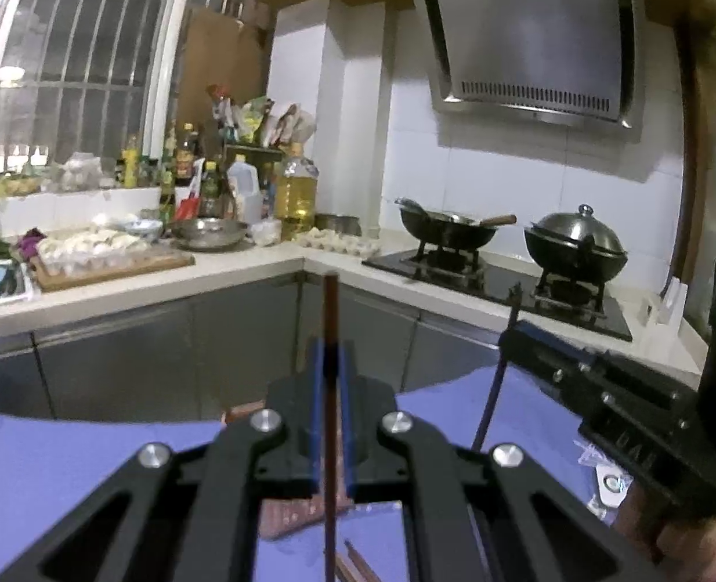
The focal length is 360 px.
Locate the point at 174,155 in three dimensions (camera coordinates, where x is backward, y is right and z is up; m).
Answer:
(-1.142, -0.681, 0.502)

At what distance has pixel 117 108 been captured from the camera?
1022 millimetres

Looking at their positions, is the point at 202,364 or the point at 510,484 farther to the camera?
the point at 202,364

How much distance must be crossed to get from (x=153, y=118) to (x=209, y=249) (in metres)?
0.61

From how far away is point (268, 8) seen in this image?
127.4 cm

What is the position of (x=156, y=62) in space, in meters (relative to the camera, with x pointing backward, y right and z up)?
(-0.971, -0.732, 0.841)

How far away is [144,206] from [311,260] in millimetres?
622

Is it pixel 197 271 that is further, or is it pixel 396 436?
pixel 197 271

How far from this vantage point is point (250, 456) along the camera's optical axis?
6.9cm

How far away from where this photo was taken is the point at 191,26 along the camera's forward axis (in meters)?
1.02

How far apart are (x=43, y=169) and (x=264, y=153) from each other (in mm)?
817

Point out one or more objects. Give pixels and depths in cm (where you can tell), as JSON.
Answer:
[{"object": "wok", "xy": [450, 230], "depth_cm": 92.9}, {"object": "dark brown chopstick", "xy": [329, 541]}, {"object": "cutting board", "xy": [117, 270], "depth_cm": 63.7}, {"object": "pink slotted utensil basket", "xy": [285, 523], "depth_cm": 30.7}, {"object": "purple cloth", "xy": [32, 459]}]

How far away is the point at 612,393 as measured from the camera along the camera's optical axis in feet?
0.37

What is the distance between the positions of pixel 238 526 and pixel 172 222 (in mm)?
1077

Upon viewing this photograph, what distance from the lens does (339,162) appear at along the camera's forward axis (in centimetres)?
140.0

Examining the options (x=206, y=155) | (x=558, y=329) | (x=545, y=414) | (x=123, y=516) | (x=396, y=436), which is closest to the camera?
(x=123, y=516)

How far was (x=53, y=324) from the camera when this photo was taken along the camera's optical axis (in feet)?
1.54

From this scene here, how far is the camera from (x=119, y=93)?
1006 millimetres
